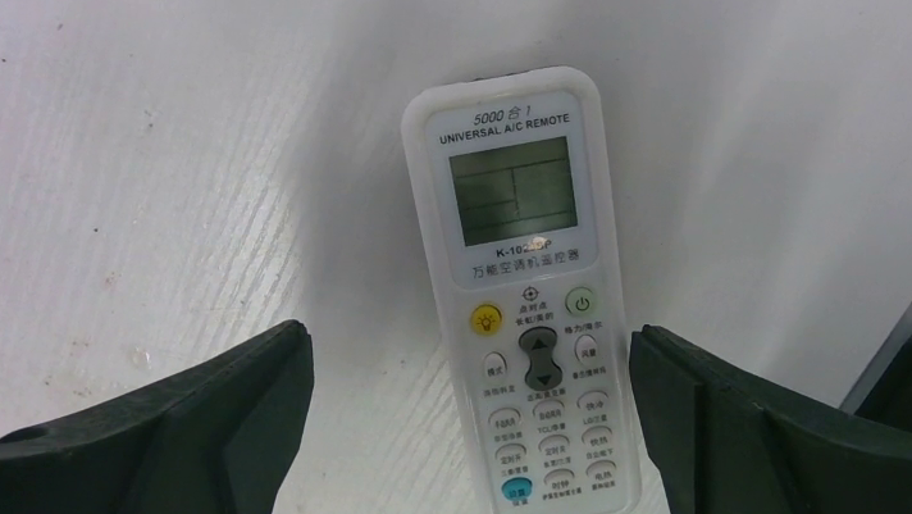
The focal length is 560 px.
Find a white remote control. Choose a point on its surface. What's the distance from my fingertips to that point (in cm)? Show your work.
Where the fingertips would meet: pixel (471, 332), depth ≈ 14.9 cm
White remote control: pixel (504, 136), depth ≈ 13.4 cm
Forward = object depth - fingertip depth = 13.4 - 14.9 = -1.5 cm
Right of the fingertips ≈ 0.8 cm
Down from the fingertips ≈ -4.9 cm
Distance = sqrt(forward^2 + right^2 + down^2) = sqrt((-1.5)^2 + 0.8^2 + (-4.9)^2) = 5.2 cm
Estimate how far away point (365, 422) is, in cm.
17.4
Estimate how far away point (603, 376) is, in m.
0.153
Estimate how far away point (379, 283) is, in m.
0.163
